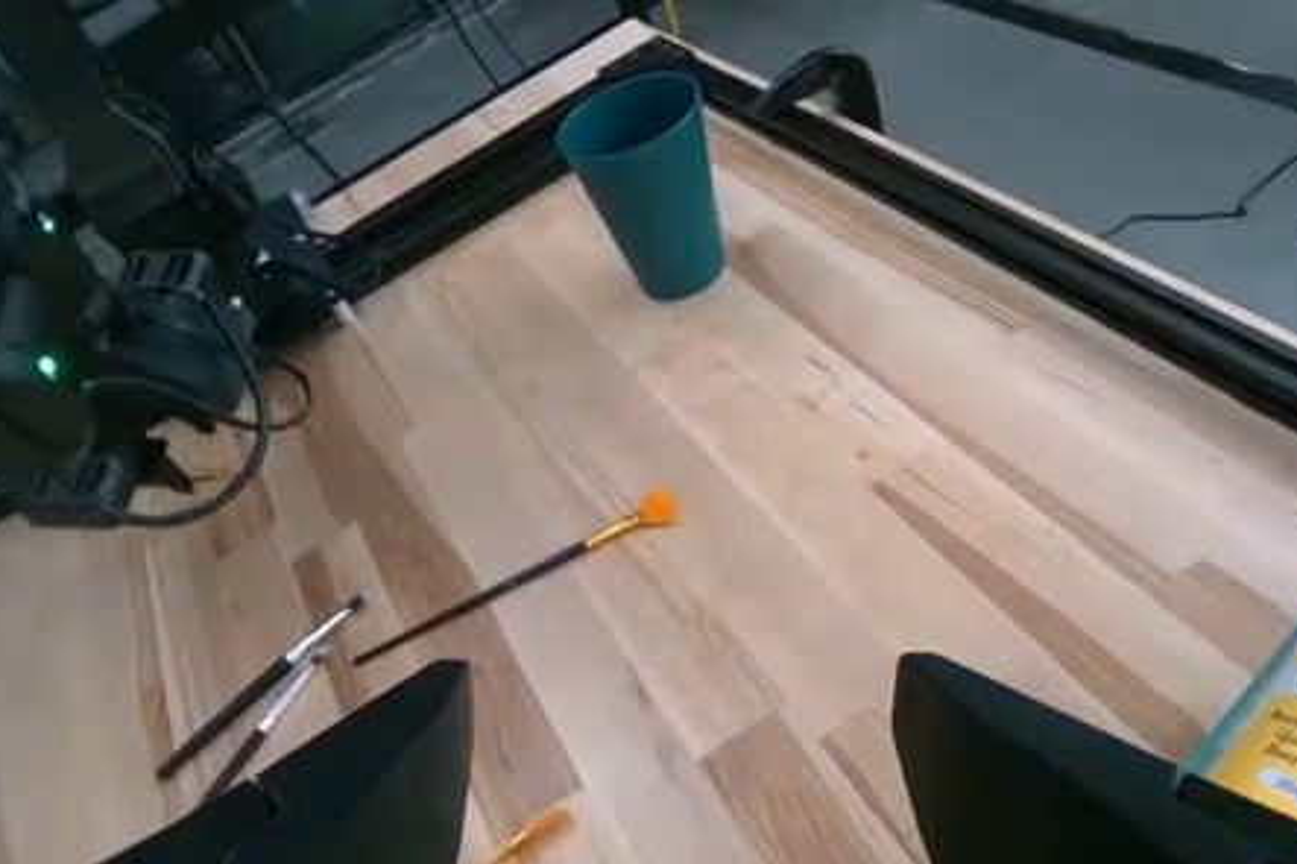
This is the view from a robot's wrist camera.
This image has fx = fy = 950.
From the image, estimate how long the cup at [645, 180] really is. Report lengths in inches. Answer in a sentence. It's 4.7 in long.
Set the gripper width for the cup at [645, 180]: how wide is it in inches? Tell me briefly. Something like 2.7 in.
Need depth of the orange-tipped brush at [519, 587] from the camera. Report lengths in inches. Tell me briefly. Close to 18.5 in.
